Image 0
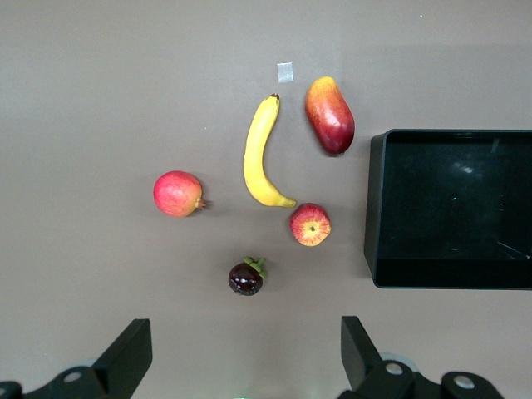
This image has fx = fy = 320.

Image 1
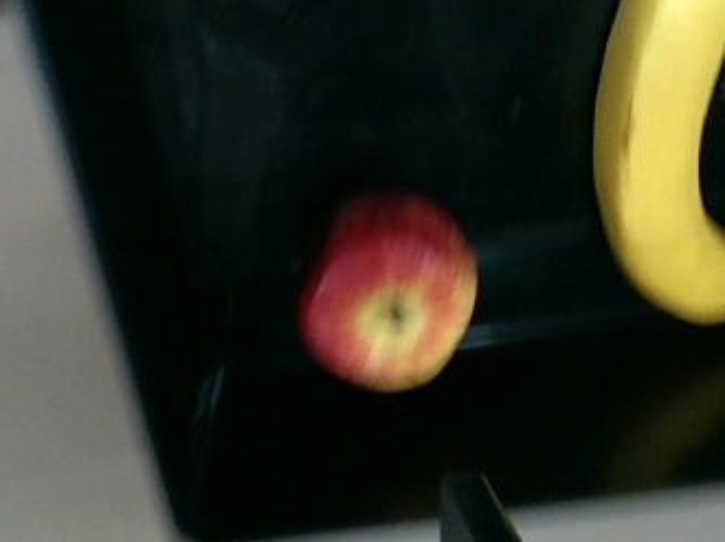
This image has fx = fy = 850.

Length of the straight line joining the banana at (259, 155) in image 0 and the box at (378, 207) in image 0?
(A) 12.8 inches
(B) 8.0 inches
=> (B)
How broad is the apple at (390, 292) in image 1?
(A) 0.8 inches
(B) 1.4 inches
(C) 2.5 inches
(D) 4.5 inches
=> (C)
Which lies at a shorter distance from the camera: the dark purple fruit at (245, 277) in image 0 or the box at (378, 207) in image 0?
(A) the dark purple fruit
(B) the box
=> (B)
